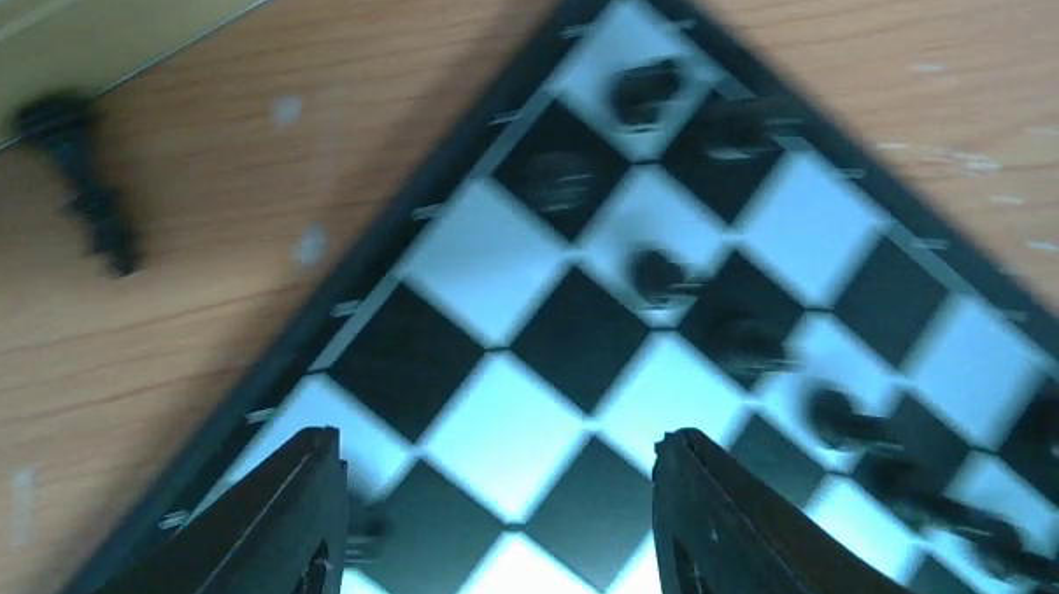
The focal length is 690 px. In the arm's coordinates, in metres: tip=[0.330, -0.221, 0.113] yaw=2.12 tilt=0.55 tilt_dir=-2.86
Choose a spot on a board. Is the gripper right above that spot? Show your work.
Board: at (644, 211)
Going straight down, the gripper lands at: (451, 390)
Gap right in the image ≈ 0.051 m
Gap up in the image ≈ 0.046 m
Image right, in the arm's axes = (cos(yaw), sin(yaw)) = (cos(2.12), sin(2.12)) = (-0.522, 0.853)
Image up, in the arm's axes = (-sin(yaw), cos(yaw)) = (-0.853, -0.522)
Move = gap right × image right + gap up × image up = 0.051 × (-0.522, 0.853) + 0.046 × (-0.853, -0.522) = (-0.066, 0.019) m
New position = tip + move = (0.330, -0.221) + (-0.066, 0.019) = (0.264, -0.202) m
Distance to move = √((-0.066)² + 0.019²) = 0.069 m
Lined up (within 0.02 m)? 0.069 ≥ 0.02, so no
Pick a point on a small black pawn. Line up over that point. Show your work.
Small black pawn: at (647, 88)
Going straight down, the gripper lands at: (451, 390)
Gap right in the image ≈ 0.049 m
Gap up in the image ≈ 0.077 m
Image right, in the arm's axes = (cos(yaw), sin(yaw)) = (cos(2.12), sin(2.12)) = (-0.522, 0.853)
Image up, in the arm's axes = (-sin(yaw), cos(yaw)) = (-0.853, -0.522)
Move = gap right × image right + gap up × image up = 0.049 × (-0.522, 0.853) + 0.077 × (-0.853, -0.522) = (-0.091, 0.002) m
New position = tip + move = (0.330, -0.221) + (-0.091, 0.002) = (0.239, -0.219) m
Distance to move = √((-0.091)² + 0.002²) = 0.091 m
Already lined up (within 0.02 m)? 0.091 ≥ 0.02, so no
